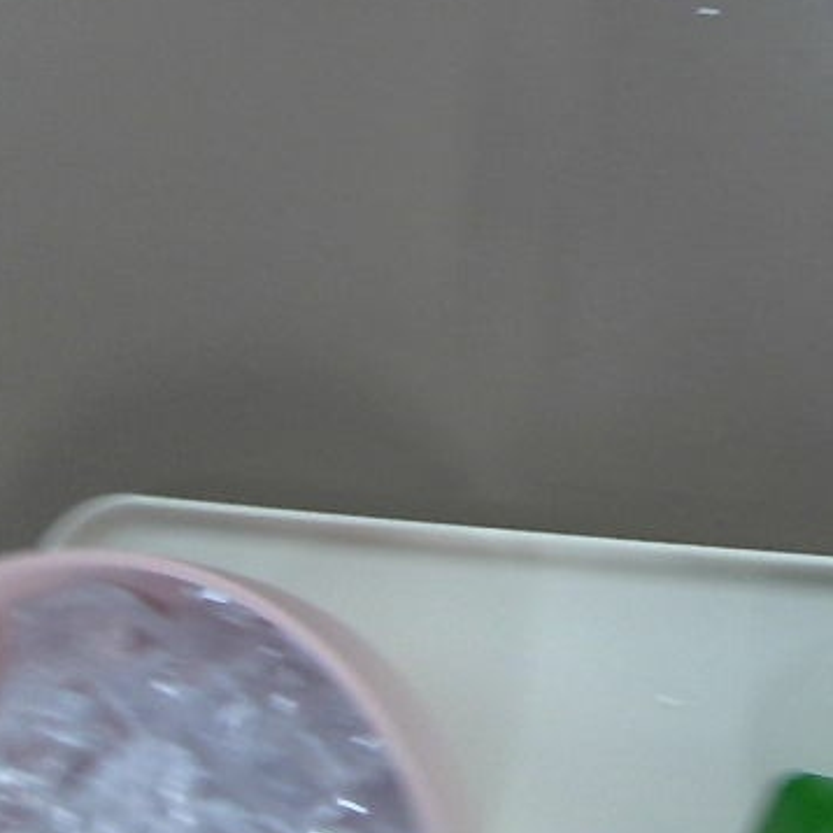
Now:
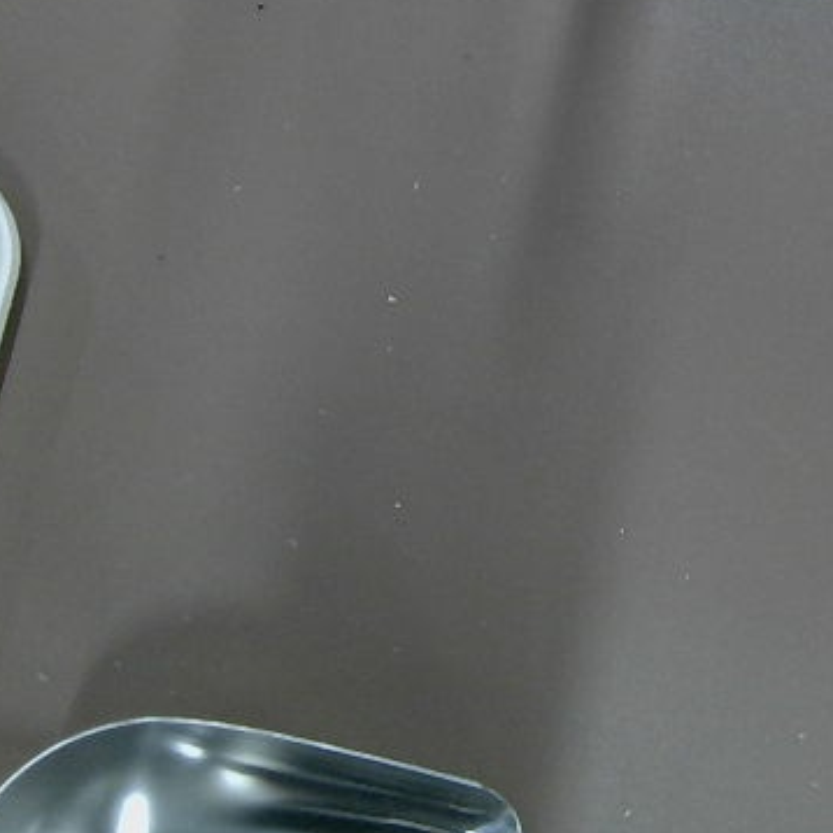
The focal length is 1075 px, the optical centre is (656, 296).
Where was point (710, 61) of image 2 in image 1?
out of view
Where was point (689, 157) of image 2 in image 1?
out of view
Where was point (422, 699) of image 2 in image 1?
out of view
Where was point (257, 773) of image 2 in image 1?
out of view
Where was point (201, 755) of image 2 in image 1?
out of view
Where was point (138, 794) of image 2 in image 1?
out of view
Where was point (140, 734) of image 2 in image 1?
out of view
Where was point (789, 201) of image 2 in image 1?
out of view
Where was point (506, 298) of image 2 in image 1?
out of view
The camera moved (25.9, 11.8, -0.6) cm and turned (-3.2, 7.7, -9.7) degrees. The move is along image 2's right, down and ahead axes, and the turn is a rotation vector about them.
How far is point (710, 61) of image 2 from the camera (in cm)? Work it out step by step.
In image 1: out of view, so can't triangulate
Depth by eye ≈ 34.6 cm
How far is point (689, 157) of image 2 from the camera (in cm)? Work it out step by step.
In image 1: out of view, so can't triangulate
Depth by eye ≈ 34.3 cm
